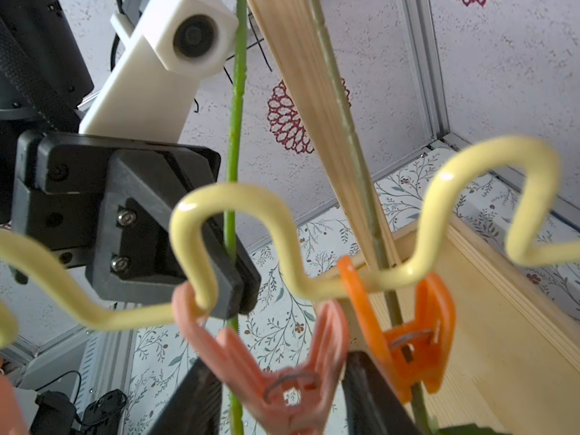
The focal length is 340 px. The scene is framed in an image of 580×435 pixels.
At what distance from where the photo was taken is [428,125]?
28.20 inches

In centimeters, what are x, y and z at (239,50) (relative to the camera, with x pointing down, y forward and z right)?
(-6.8, 13.9, -2.2)

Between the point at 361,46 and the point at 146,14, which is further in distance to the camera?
the point at 361,46

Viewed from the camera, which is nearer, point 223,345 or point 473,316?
point 223,345

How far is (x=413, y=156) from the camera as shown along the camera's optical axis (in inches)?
28.27

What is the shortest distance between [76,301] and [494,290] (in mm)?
485

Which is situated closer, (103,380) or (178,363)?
(178,363)

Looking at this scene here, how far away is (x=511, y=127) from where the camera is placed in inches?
20.88

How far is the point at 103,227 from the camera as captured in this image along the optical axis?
0.478ft

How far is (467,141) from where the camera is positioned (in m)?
0.670

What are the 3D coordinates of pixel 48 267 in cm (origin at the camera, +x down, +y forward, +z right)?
(0.9, 6.6, -4.8)

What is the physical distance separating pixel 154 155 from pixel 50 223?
51mm

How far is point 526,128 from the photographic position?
504 millimetres

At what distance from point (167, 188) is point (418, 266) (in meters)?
0.103

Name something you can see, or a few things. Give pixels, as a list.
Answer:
- pink clip (288, 385)
- bright green stem (235, 95)

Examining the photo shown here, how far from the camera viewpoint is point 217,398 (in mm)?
94

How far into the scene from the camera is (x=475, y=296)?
450mm

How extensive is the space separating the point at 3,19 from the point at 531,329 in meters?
0.523
